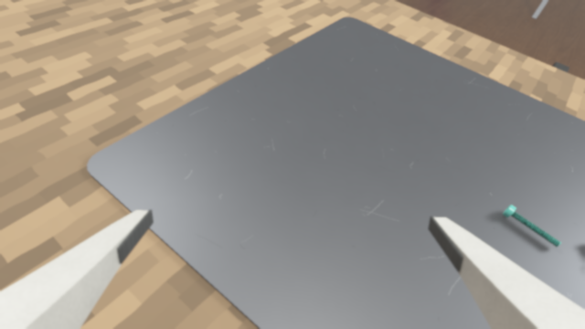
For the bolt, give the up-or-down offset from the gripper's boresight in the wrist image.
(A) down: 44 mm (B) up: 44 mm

A

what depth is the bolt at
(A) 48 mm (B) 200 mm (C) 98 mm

B

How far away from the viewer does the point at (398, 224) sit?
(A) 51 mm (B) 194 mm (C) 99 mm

B

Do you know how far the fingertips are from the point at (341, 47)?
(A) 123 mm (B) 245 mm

B

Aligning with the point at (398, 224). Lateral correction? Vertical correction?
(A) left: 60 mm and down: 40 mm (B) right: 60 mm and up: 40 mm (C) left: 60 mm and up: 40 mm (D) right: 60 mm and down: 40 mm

D

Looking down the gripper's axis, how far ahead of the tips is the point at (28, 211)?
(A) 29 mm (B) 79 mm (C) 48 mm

C

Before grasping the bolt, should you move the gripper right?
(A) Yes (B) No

A

